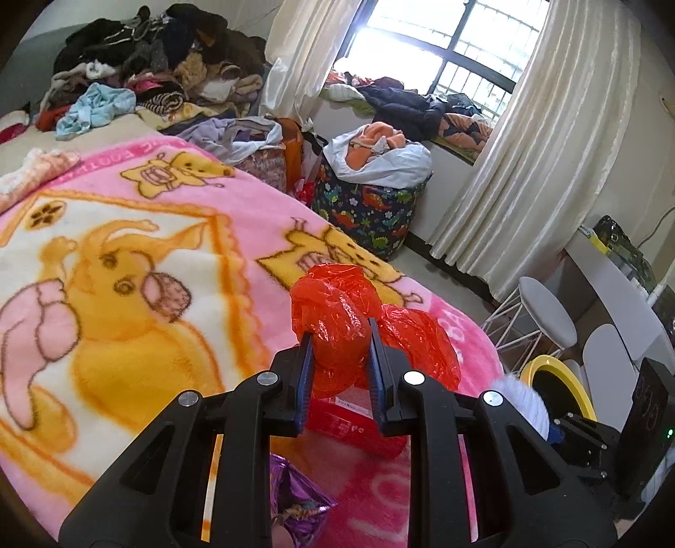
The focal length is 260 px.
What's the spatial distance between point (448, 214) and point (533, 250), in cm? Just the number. 50.2
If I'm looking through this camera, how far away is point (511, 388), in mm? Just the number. 81
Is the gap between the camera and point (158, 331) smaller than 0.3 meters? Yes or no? yes
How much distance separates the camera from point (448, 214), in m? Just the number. 1.253
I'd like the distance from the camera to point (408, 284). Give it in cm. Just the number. 37.1
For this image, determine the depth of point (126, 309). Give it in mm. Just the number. 179
